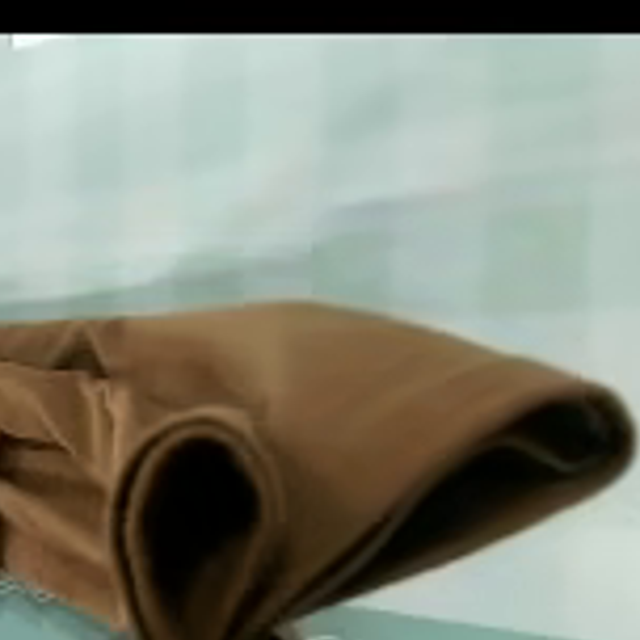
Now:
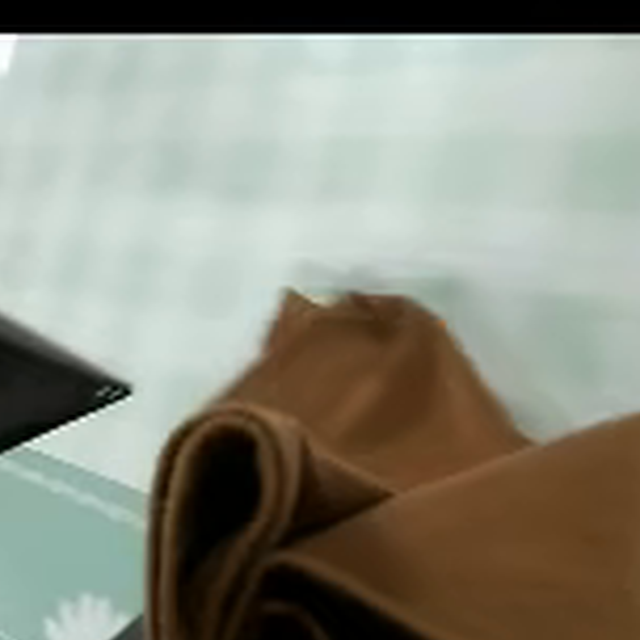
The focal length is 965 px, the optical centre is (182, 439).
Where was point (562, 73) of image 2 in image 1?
[46, 75]
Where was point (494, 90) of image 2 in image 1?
[6, 99]
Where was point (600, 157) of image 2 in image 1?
[84, 142]
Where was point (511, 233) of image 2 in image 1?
[40, 221]
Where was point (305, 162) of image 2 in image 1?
out of view
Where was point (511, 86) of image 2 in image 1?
[16, 93]
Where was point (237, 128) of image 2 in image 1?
out of view
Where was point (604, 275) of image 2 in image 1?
[106, 241]
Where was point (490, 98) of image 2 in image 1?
[4, 107]
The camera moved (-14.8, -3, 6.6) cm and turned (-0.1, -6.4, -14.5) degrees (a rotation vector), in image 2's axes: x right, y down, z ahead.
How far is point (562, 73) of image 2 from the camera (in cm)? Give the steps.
In image 1: (46, 75)
Lens distortion: small
Without the rotation = (46, 75) rotated by (0.1, 6.4, 14.5) degrees = (248, 66)
Parallax in x = 248 - 562 = -314 px
Pixels from centre = 248 - 182 = 66 px
Depth = (focal length × move right - pixels from centre × move ahead) / parallax = (965 × (-14.8) - 66 × 6.6) / (-314) = (-14282 - 435.6) / (-314) = -14717.6 / (-314) = 46.9 cm
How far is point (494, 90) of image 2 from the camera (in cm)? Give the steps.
In image 1: (6, 99)
Lens distortion: small
Without the rotation = (6, 99) rotated by (0.1, 6.4, 14.5) degrees = (204, 81)
Parallax in x = 204 - 494 = -290 px
Pixels from centre = 204 - 182 = 22 px
Depth = (focal length × move right - pixels from centre × move ahead) / parallax = (965 × (-14.8) - 22 × 6.6) / (-290) = (-14282 - 145.2) / (-290) = -14427.2 / (-290) = 49.7 cm
